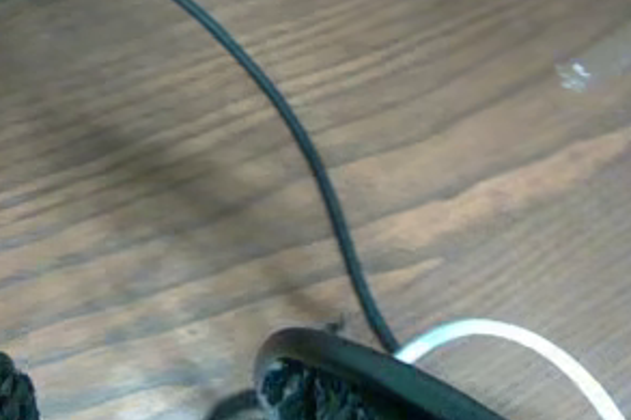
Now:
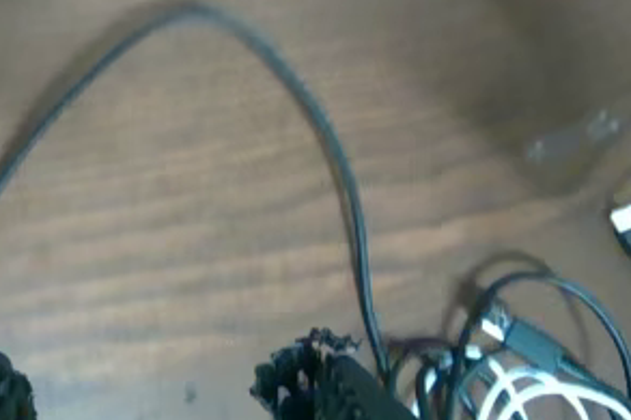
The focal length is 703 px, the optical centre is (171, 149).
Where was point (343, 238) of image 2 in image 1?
[324, 233]
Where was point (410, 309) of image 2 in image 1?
[430, 308]
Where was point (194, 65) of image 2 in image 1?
[96, 52]
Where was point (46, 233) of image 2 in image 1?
out of view
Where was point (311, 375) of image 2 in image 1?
on the gripper
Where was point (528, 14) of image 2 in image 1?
out of view
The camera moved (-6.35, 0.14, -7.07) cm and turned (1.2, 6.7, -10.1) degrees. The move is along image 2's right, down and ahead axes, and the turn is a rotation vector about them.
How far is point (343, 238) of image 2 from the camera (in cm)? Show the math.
In image 1: (324, 233)
Lens distortion: small
With the camera's turn undone = (324, 233) rotated by (-1.2, -6.7, 10.1) degrees = (222, 264)
Shift in x = 222 − 343 = -121 px
Pixels from centre = 222 − 171 = 51 px
Depth = (focal length × move right − pixels from centre × move ahead) / shift = (703 × (-6.35) − 51 × (-7.07)) / (-121) = (-4464.05 − (-360.57)) / (-121) = -4103.48 / (-121) = 33.9 cm
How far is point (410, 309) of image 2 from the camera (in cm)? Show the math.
In image 1: (430, 308)
Lens distortion: small
With the camera's turn undone = (430, 308) rotated by (-1.2, -6.7, 10.1) degrees = (310, 353)
Shift in x = 310 − 410 = -100 px
Pixels from centre = 310 − 171 = 139 px
Depth = (focal length × move right − pixels from centre × move ahead) / shift = (703 × (-6.35) − 139 × (-7.07)) / (-100) = (-4464.05 − (-982.73)) / (-100) = -3481.32 / (-100) = 34.8 cm
